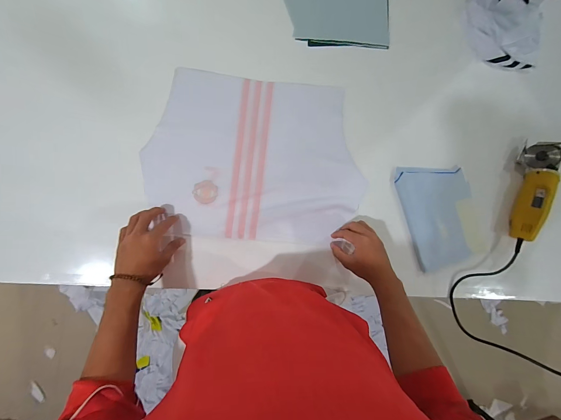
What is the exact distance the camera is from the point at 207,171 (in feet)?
1.811

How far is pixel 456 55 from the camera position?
63.4 centimetres

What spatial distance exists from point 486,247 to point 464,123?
12.00 inches

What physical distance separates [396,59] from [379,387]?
637 mm

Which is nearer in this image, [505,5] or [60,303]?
[505,5]

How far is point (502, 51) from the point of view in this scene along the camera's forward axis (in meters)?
0.652

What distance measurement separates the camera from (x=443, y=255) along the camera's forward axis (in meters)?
0.621

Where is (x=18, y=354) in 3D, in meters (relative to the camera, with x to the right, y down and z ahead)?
(-1.173, 0.649, 1.196)

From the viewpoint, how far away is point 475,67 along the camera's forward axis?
25.85 inches

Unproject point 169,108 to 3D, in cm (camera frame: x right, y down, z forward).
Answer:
(-22.1, -20.3, 53.1)

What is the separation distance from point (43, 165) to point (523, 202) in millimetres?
1167

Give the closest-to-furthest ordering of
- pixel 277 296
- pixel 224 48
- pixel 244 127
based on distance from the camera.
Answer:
pixel 277 296, pixel 244 127, pixel 224 48

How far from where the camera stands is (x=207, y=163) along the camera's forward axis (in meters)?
0.553

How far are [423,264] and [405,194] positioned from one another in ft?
0.545

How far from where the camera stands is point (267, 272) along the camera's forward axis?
0.565m

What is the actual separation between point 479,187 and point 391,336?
1.437 ft

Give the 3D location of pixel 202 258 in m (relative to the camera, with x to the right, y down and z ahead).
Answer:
(-0.160, 0.100, 0.548)

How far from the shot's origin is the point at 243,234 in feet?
1.838

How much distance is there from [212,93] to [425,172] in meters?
0.506

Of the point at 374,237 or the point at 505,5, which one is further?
the point at 505,5

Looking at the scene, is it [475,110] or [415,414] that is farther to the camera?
[475,110]

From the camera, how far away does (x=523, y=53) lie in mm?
661

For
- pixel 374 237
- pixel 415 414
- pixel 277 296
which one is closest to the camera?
pixel 415 414
